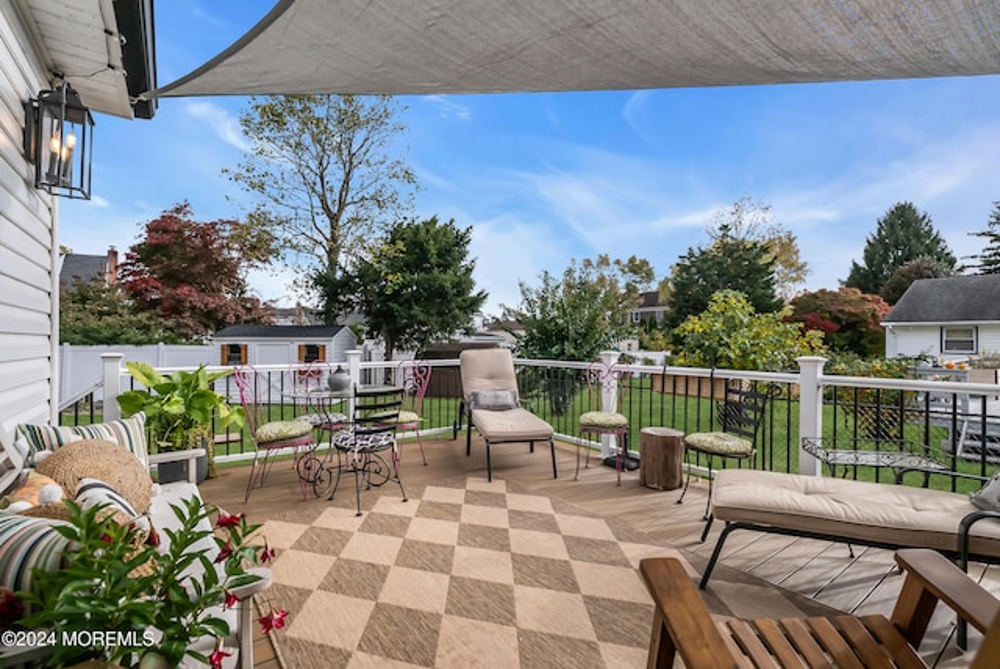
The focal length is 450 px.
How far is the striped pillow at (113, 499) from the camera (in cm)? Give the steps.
Endpoints: (75, 490), (148, 518)
True size ≈ 30.5 cm
Size in the image = √((148 − 75)² + (518 − 490)²) = 78 px
Depth = focal length × true size / size in the image = 450 × 30.5 / 78 = 176.0 cm
